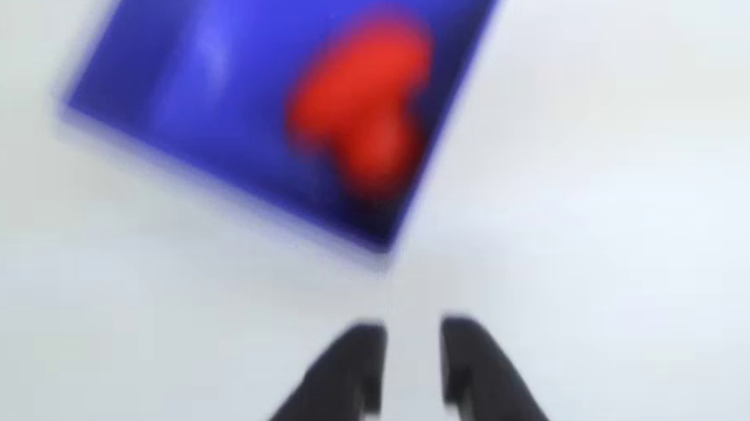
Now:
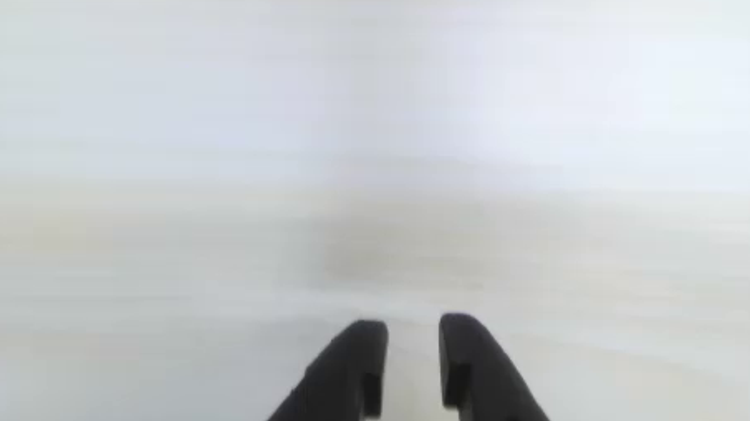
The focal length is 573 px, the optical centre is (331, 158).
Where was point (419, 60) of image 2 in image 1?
out of view
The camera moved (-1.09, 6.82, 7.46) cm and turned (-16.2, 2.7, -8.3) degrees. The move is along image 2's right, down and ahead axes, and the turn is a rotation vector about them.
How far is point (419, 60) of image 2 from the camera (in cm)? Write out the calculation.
Match in image 1: out of view, so can't triangulate
Depth ~ 15.5 cm
